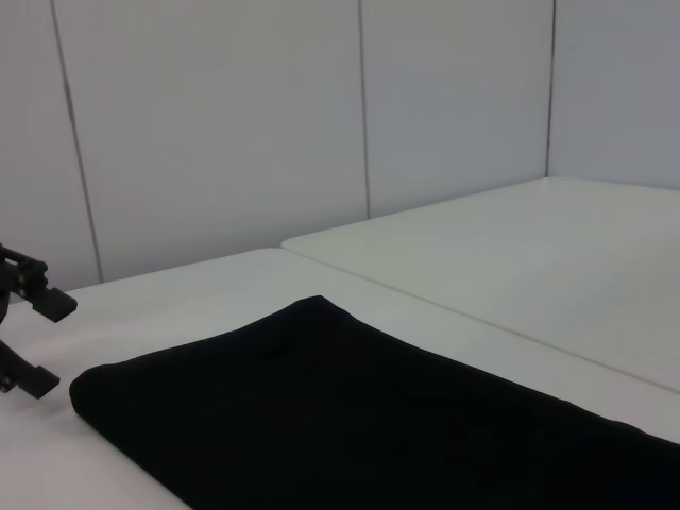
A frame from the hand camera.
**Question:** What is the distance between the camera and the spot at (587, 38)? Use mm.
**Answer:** 1066 mm

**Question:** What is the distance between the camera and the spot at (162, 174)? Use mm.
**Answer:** 814 mm

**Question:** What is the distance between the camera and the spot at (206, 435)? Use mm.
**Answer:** 401 mm

